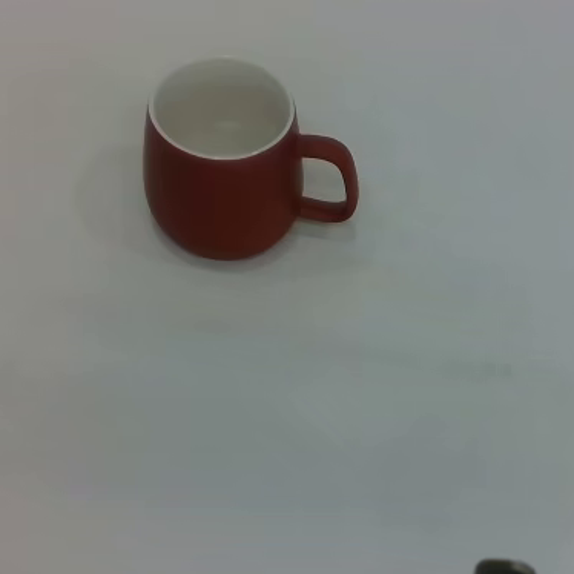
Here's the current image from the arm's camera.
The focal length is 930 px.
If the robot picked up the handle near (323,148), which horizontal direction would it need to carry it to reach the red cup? Left.
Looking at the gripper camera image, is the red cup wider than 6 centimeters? Yes.
